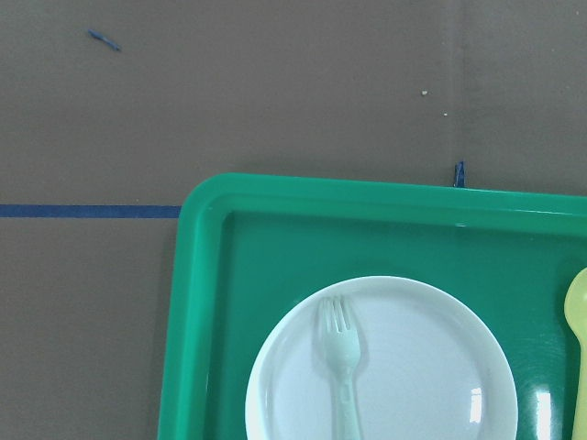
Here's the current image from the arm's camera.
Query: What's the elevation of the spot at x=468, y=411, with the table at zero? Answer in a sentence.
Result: It's 1.6 cm up.
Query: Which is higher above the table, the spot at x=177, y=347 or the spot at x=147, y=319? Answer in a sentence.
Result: It's the spot at x=177, y=347.
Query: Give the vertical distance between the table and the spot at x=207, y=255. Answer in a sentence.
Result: It's 1.8 cm up.
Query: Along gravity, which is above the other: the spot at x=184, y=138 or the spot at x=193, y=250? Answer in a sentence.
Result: It's the spot at x=193, y=250.
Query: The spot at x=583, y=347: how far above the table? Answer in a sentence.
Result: It's 1.6 cm up.
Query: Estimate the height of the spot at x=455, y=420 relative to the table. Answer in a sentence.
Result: It's 1.6 cm up.
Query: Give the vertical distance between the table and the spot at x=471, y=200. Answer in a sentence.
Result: It's 3.4 cm up.
